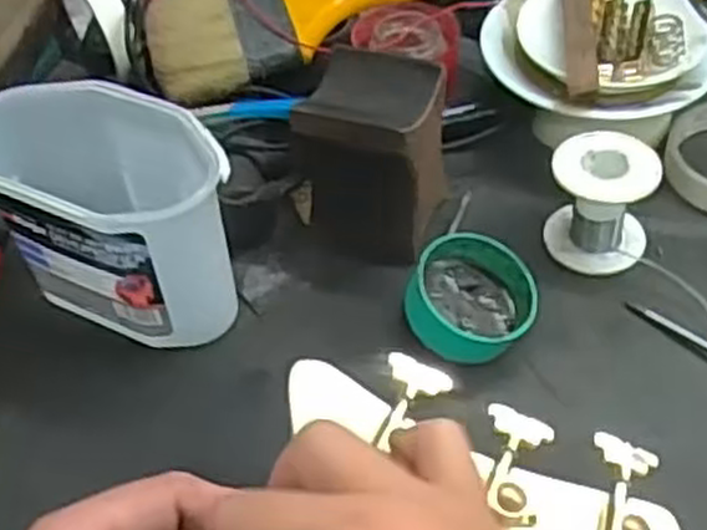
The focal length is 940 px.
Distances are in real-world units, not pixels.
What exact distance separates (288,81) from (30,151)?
6.25 inches

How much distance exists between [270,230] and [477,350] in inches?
5.71

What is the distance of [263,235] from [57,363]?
127 millimetres

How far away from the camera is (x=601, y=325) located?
1.524 ft

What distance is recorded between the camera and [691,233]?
19.97 inches

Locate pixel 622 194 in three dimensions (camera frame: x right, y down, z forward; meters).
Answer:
(0.136, -0.036, 0.471)

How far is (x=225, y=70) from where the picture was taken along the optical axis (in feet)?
1.827

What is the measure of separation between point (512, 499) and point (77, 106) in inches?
11.53

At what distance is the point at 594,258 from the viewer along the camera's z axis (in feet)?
1.643

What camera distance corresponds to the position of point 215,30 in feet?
1.880

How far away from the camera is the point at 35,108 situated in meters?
0.476

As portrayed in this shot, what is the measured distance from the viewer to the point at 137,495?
348mm

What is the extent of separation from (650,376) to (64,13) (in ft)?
1.518

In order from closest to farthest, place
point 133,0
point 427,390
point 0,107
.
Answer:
point 427,390 → point 0,107 → point 133,0

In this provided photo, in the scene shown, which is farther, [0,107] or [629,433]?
[0,107]

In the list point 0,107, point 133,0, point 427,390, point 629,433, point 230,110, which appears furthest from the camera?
point 133,0

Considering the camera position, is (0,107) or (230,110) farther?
(230,110)

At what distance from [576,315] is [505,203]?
0.302 ft

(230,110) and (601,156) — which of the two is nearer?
(601,156)

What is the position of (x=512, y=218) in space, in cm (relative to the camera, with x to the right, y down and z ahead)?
(8.9, -2.6, 52.4)

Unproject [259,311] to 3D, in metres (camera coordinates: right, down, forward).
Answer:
(-0.050, 0.025, 0.498)

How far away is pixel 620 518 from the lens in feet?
1.152

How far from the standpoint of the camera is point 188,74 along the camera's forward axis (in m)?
0.554
